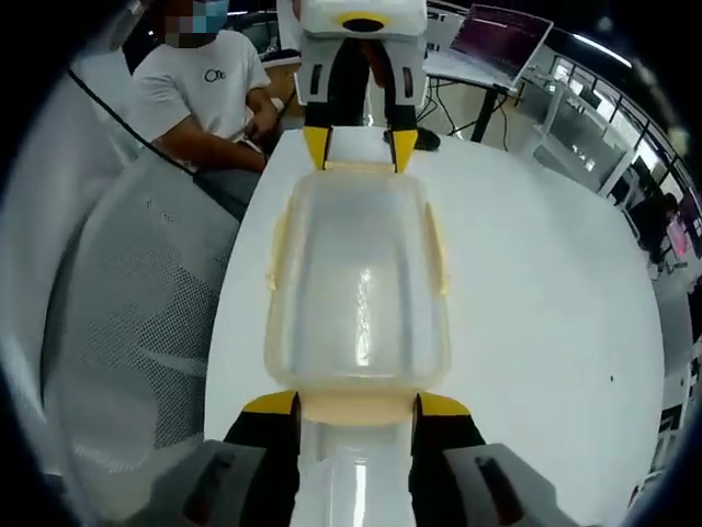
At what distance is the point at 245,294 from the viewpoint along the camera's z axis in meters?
0.24

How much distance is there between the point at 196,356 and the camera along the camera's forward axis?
21.7cm

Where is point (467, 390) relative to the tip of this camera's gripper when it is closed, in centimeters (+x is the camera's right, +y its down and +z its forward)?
(10.4, 5.7, 6.4)

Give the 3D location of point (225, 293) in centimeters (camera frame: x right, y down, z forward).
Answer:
(-14.5, 1.7, 23.6)

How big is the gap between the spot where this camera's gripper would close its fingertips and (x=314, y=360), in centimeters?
5.3

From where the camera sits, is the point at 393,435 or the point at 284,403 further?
the point at 393,435

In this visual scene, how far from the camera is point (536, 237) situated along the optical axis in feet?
0.91

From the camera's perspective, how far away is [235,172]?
0.57m

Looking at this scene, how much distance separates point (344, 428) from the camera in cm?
17.9

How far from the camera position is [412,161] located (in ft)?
1.10

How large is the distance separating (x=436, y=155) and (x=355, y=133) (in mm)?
154

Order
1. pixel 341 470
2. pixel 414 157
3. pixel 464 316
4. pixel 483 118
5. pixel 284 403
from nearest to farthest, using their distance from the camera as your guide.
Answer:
pixel 284 403
pixel 341 470
pixel 464 316
pixel 414 157
pixel 483 118

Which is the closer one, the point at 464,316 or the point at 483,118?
the point at 464,316

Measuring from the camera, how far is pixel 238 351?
8.21 inches

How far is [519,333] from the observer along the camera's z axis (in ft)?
0.70

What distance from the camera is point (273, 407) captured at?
82 millimetres

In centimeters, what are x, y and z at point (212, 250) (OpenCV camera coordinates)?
(-17.9, -3.5, 25.6)

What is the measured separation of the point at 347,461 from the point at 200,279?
0.26m

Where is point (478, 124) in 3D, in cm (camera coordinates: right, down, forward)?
(39.6, -48.2, 52.4)

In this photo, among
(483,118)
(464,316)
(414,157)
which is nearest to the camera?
(464,316)

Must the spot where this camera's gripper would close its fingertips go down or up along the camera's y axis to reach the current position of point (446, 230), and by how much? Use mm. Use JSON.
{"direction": "up", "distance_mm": 117}

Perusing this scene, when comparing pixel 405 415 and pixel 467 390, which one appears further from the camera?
pixel 467 390

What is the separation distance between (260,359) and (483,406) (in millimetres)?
231

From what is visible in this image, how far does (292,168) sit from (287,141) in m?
0.10

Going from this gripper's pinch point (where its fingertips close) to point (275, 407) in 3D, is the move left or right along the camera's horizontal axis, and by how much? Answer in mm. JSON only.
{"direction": "left", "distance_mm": 43}

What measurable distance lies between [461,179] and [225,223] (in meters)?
0.36

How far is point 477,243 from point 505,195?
0.14 meters
